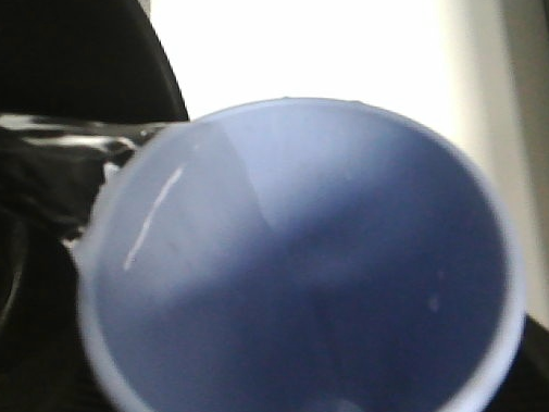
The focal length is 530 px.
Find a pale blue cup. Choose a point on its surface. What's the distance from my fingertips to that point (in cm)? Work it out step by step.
Where the fingertips would meet: pixel (307, 317), depth ≈ 11.7 cm
Pale blue cup: pixel (300, 283), depth ≈ 15.3 cm
Forward = object depth − fingertip depth = 15.3 − 11.7 = 3.6 cm
Right of the fingertips ≈ -0.2 cm
Down from the fingertips ≈ 0.0 cm
Straight-line distance = √(forward² + right² + down²) = √(3.6² + (-0.2)² + 0.0²) = 3.6 cm
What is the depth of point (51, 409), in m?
0.07
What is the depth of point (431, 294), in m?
0.12
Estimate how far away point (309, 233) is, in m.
0.15
